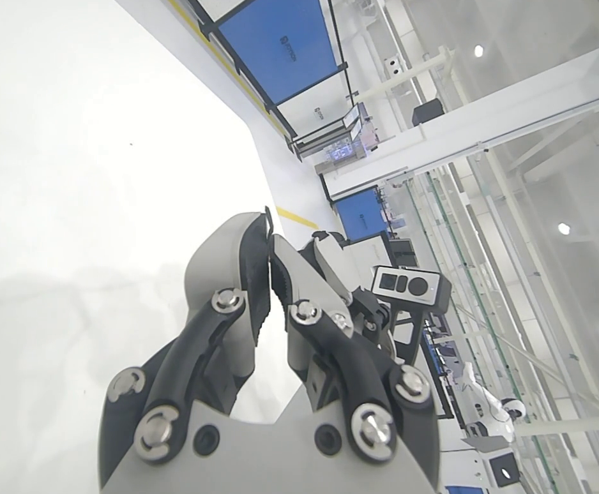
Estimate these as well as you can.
Which object has the greater depth, the point at <156, 242> or the point at <537, 362>?

The more distant is the point at <537, 362>.

Which has more distance from the camera: the point at <53, 427> or the point at <351, 11>?

The point at <351, 11> is further.

Compare the point at <584, 59> with the point at <338, 367>: which one is closer to the camera?

It's the point at <338, 367>.

